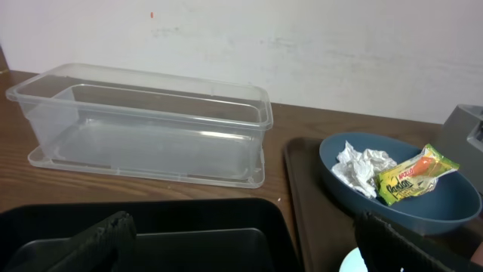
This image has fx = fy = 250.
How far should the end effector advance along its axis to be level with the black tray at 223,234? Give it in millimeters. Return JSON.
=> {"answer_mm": 132}
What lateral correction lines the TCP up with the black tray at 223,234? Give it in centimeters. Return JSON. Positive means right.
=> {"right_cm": -2.2}
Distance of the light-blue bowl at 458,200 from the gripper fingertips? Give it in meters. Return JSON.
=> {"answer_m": 0.364}
